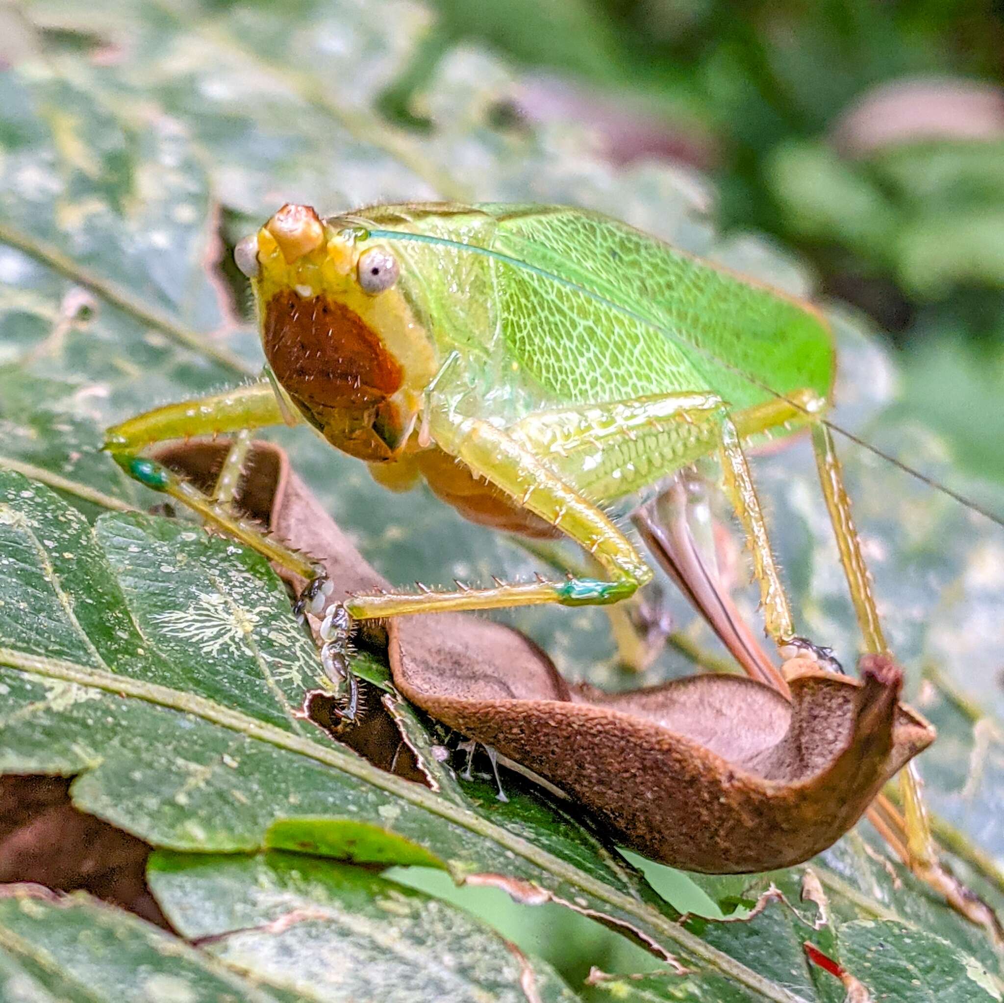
> How far back from the lens is the katydid at (522, 396)? [cm] Roughly is fine. Tell me briefly.
10 cm.
